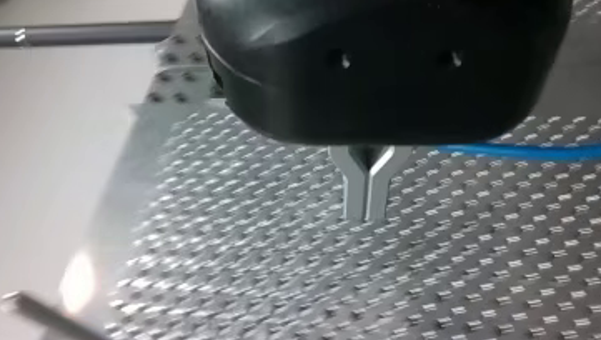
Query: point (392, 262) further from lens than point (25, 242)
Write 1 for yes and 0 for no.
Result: 0
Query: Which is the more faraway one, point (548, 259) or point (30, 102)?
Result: point (30, 102)
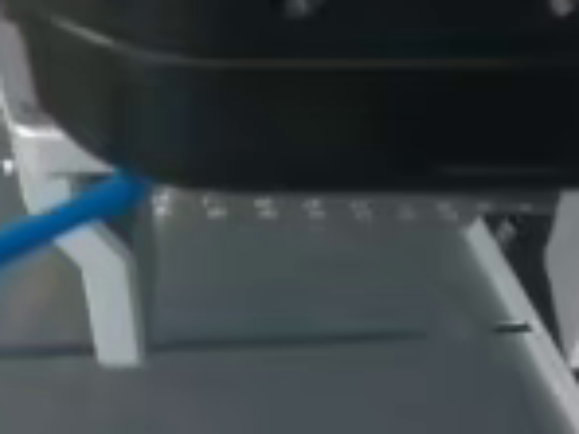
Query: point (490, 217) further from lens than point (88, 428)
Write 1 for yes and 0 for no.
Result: 1
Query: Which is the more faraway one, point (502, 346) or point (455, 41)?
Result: point (502, 346)
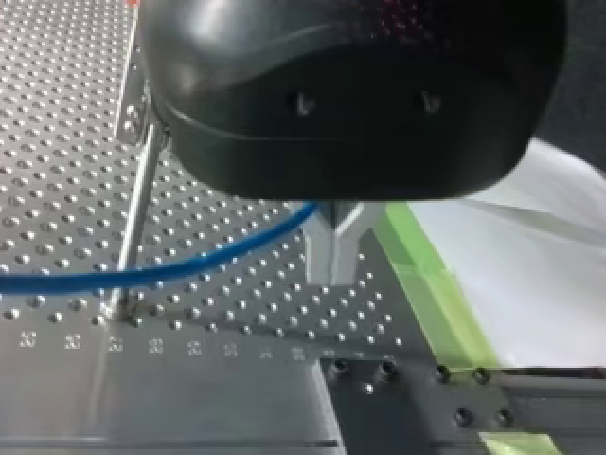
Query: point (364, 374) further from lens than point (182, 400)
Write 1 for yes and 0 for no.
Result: 1
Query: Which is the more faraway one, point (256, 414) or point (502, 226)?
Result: point (502, 226)
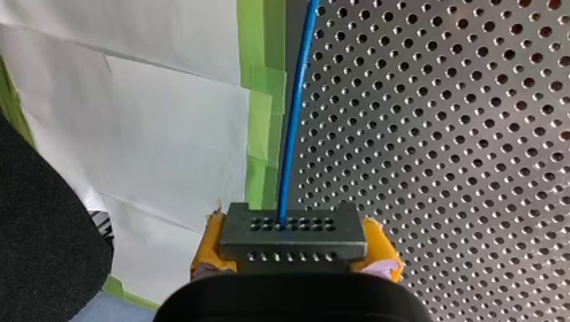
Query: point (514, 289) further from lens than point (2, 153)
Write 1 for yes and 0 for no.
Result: 0
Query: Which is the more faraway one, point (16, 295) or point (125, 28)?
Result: point (16, 295)
